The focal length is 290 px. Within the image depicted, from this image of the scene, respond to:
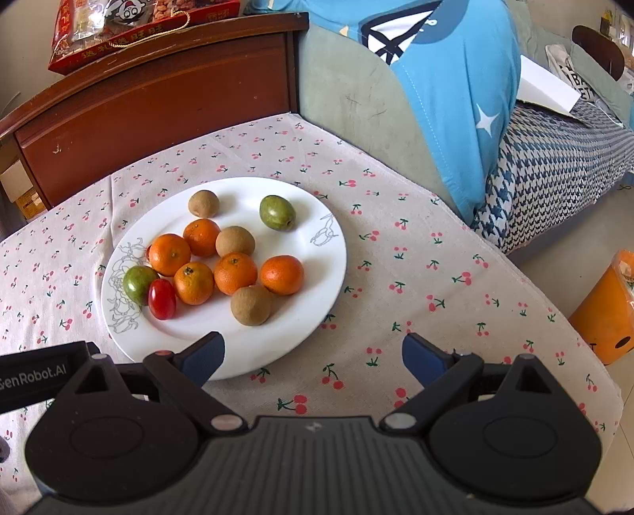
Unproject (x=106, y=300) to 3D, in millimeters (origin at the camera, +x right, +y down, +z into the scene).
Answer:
(-163, 27, 191)

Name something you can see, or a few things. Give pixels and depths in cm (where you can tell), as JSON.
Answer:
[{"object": "white plate", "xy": [317, 277], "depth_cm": 20.9}, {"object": "dark wooden headboard", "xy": [158, 106], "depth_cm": 32.8}, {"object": "orange bin", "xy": [606, 309]}]

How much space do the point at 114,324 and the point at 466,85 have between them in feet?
1.053

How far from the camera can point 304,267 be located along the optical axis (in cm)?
21.9

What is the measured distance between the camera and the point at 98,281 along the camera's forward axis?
0.219 m

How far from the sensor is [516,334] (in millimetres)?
180

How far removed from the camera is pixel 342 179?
0.300 metres

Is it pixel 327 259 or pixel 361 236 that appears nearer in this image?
pixel 327 259

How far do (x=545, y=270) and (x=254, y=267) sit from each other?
748mm

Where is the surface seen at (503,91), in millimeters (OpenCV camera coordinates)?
(153, -140, 169)

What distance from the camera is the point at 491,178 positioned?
0.264 m

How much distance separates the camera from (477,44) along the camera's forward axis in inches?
5.80

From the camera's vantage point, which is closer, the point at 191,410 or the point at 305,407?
the point at 191,410

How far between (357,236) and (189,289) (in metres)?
0.142

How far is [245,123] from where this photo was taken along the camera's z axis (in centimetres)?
40.0

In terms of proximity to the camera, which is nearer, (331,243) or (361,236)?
(331,243)

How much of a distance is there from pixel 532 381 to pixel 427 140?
0.224m

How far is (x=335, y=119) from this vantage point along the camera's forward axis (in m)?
0.362
